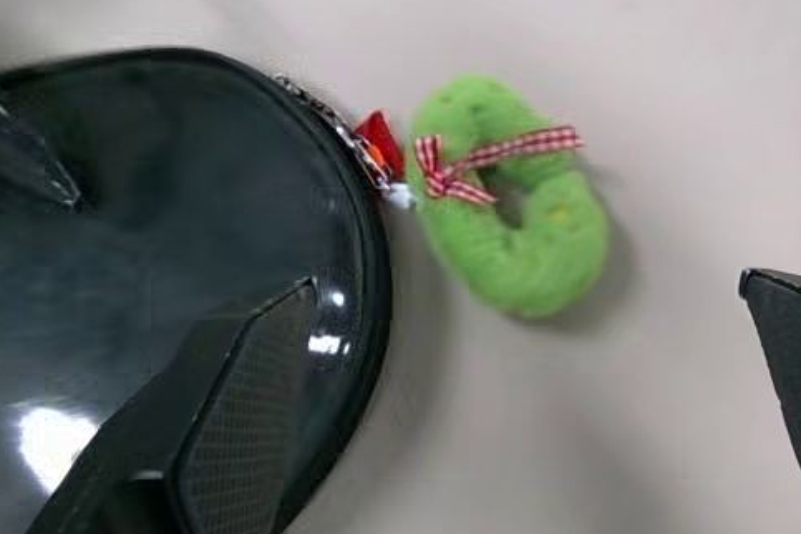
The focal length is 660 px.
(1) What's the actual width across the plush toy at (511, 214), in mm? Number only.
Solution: 50
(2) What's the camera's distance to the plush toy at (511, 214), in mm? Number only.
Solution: 200
